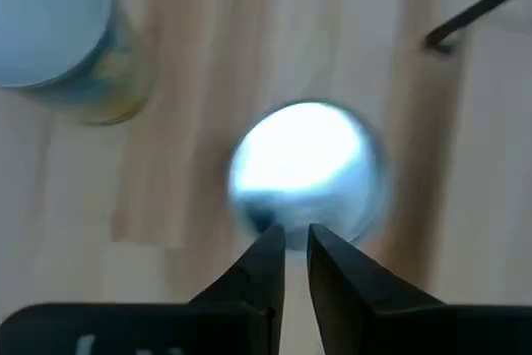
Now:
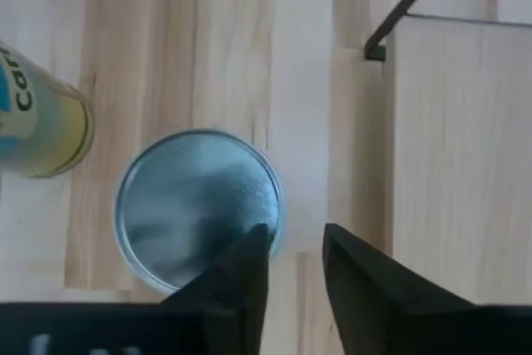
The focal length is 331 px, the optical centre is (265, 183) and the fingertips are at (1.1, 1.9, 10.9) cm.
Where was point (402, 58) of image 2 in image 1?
[472, 62]
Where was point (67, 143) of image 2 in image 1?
[136, 95]
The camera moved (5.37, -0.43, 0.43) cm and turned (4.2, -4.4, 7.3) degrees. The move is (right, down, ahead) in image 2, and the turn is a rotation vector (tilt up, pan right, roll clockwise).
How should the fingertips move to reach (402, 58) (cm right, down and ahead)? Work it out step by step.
In image 1: (472, 62)
Lens distortion: small
Corrected for the turn = (472, 62) rotated by (-4.2, 4.4, -7.3) degrees = (486, 56)
Disparity in x = 486 − 402 = 84 px
Pixels from centre = 486 − 265 = 221 px
Depth = (focal length × move right − pixels from centre × move ahead) ÷ disparity = (331 × 5.37 − 221 × 0.43) ÷ 84 = (1777.47 − 95.03) ÷ 84 = 1682.44 ÷ 84 = 20.0 cm
Right of the camera = (x − centre x) × depth ÷ focal length = (402 − 265) × 20.0 ÷ 331 = 8.3 cm
Down from the camera = (y − centre y) × depth ÷ focal length = (58 − 183) × 20.0 ÷ 331 = -7.6 cm
From the fingertips = (right, down, depth) − fingertips = (8.3, -7.6, 20.0) − (1.1, 1.9, 10.9) = (7.2, -9.5, 9.1) cm
Between the fingers? no
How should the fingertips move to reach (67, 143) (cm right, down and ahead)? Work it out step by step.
In image 1: (136, 95)
Lens distortion: small
Corrected for the turn = (136, 95) rotated by (-4.2, 4.4, -7.3) degrees = (158, 137)
Disparity in x = 158 − 67 = 91 px
Pixels from centre = 158 − 265 = -107 px
Depth = (focal length × move right − pixels from centre × move ahead) ÷ disparity = (331 × 5.37 − (-107) × 0.43) ÷ 91 = (1777.47 − (-46.01)) ÷ 91 = 1823.48 ÷ 91 = 20.0 cm
Right of the camera = (x − centre x) × depth ÷ focal length = (67 − 265) × 20.0 ÷ 331 = -12.0 cm
Down from the camera = (y − centre y) × depth ÷ focal length = (143 − 183) × 20.0 ÷ 331 = -2.4 cm
From the fingertips = (right, down, depth) − fingertips = (-12.0, -2.4, 20.0) − (1.1, 1.9, 10.9) = (-13.1, -4.3, 9.1) cm
Between the fingers? no
